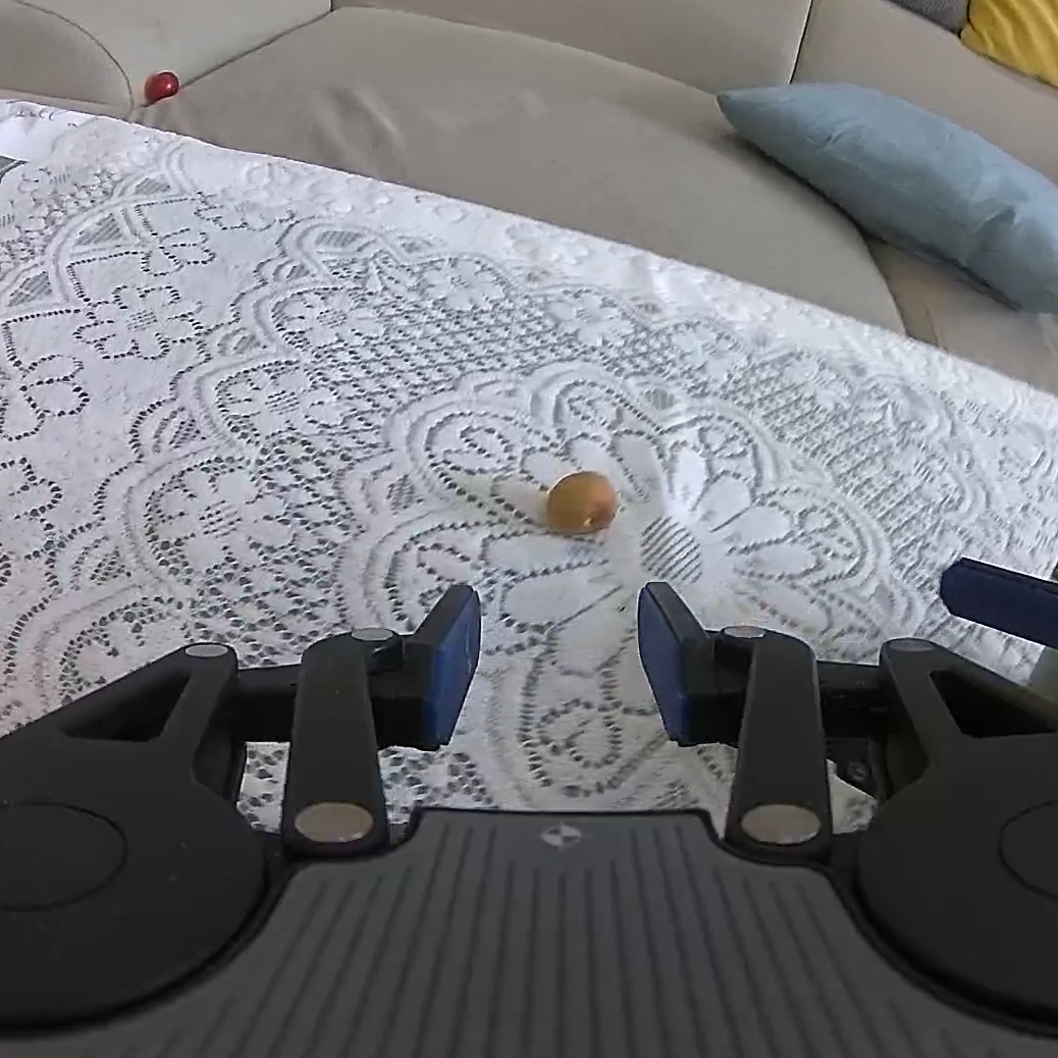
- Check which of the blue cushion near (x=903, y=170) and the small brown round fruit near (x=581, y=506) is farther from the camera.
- It would be the blue cushion.
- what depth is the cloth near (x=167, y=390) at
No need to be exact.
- Looks like 30cm.
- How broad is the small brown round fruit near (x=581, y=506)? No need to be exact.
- Around 3cm, I'd say.
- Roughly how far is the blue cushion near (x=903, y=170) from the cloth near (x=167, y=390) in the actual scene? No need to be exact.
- Roughly 70cm in a straight line.
